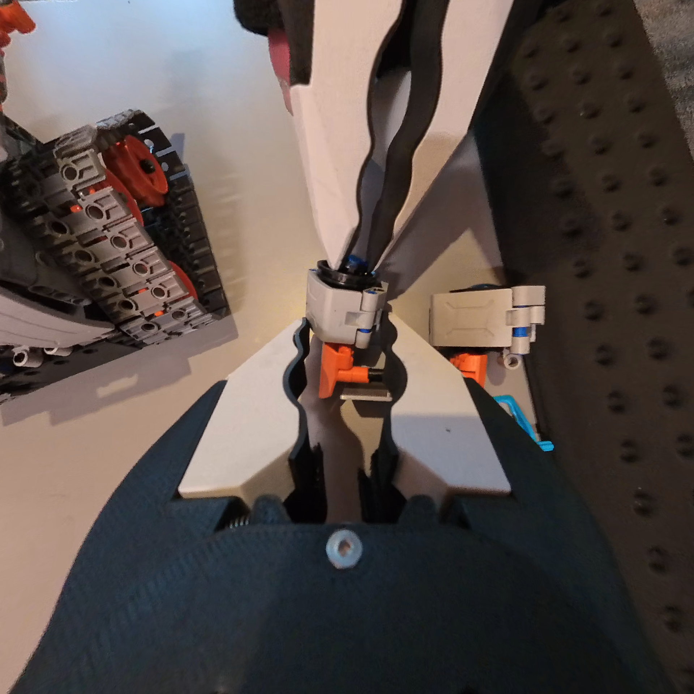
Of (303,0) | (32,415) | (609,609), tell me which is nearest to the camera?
(609,609)

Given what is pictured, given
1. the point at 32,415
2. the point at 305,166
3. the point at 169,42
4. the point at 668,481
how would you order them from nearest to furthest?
the point at 305,166
the point at 668,481
the point at 32,415
the point at 169,42

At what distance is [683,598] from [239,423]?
0.190m

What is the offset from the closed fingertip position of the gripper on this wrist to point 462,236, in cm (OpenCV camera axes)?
(6.8, -5.0, 2.1)

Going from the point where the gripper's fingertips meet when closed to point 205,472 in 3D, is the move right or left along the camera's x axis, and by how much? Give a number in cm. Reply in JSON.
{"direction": "left", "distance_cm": 3.2}

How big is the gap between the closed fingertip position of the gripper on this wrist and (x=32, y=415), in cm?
20.3

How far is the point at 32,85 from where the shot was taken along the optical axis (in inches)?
8.67

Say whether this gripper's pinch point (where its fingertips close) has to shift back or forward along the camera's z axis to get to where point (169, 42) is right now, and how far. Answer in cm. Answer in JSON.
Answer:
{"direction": "forward", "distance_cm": 6.4}

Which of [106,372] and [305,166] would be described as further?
[106,372]

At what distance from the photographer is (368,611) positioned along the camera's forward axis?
0.139 feet

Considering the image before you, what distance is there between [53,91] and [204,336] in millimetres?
231

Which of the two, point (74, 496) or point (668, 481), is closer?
point (668, 481)

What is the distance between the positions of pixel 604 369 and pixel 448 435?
0.114 meters

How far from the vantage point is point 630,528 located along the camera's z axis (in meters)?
0.125

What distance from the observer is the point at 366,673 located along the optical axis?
3.7cm

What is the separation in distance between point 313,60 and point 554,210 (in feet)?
0.445

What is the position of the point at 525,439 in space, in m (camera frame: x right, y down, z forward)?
(0.045, 0.023, 0.073)

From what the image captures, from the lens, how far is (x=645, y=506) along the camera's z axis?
12.6 cm

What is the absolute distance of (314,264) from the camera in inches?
7.02

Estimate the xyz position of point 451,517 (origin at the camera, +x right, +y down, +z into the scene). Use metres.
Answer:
(0.023, 0.037, 0.063)

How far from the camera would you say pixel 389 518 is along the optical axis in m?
0.149

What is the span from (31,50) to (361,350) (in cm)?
34.8

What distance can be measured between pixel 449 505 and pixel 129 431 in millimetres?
187

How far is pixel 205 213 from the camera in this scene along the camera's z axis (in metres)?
0.191

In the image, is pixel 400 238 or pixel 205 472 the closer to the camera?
pixel 205 472

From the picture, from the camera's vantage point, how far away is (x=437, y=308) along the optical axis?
136 millimetres

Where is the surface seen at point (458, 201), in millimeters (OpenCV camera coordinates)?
(67, -88, 176)
